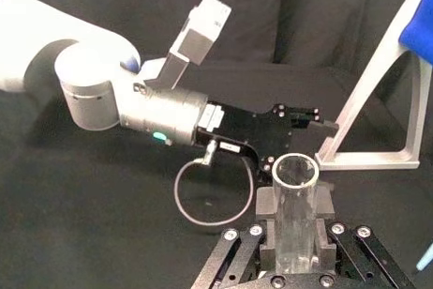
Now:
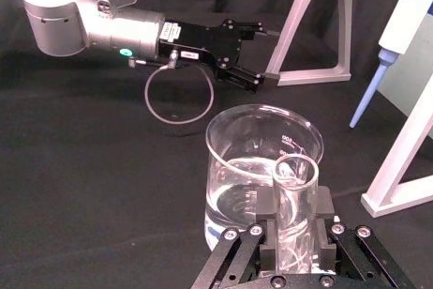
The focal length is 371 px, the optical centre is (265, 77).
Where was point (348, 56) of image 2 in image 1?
[418, 142]
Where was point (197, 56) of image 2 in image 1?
[238, 150]
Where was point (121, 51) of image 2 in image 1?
[154, 134]
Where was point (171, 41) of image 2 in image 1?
[210, 131]
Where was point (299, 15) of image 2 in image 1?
[365, 96]
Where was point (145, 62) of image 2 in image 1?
[181, 145]
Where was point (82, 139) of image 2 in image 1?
[102, 225]
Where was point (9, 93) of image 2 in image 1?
[44, 153]
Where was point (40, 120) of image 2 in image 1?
[65, 194]
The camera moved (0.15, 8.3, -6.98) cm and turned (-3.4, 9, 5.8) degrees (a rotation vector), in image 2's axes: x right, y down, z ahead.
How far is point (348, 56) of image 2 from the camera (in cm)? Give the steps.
Same point in image 1: (418, 142)
Lens distortion: small
Corrected for the turn = (418, 142) rotated by (3.4, -9, -5.8) degrees = (357, 105)
Disparity in y = 105 − 56 = 49 px
Pixels from centre = 105 − 77 = 28 px
Depth = (focal length × move down − pixels from centre × move ahead) / disparity = (371 × 8.3 − 28 × (-6.98)) / 49 = (3079.3 − (-195.44)) / 49 = 3274.74 / 49 = 66.8 cm
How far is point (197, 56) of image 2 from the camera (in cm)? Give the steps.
Same point in image 1: (238, 150)
Lens distortion: small
Corrected for the turn = (238, 150) rotated by (3.4, -9, -5.8) degrees = (186, 134)
Disparity in y = 134 − 56 = 78 px
Pixels from centre = 134 − 77 = 57 px
Depth = (focal length × move down − pixels from centre × move ahead) / disparity = (371 × 8.3 − 57 × (-6.98)) / 78 = (3079.3 − (-397.86)) / 78 = 3477.16 / 78 = 44.6 cm
